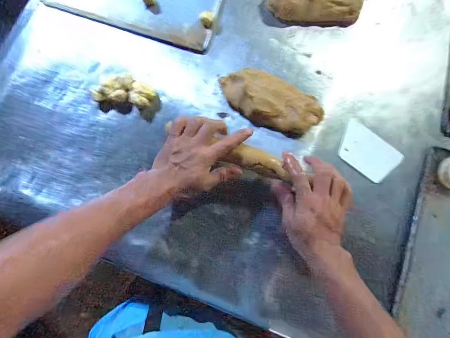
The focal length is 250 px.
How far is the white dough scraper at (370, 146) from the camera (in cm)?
47.9
